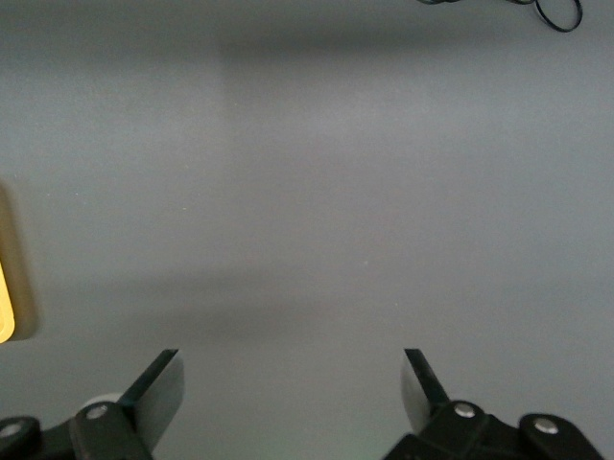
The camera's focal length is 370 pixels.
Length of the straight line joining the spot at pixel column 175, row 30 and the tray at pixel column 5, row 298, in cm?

49.1

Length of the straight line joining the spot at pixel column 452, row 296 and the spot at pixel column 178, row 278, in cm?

43.8

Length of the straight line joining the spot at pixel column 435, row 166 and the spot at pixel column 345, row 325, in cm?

28.7

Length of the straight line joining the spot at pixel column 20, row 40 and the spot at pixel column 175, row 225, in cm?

33.0

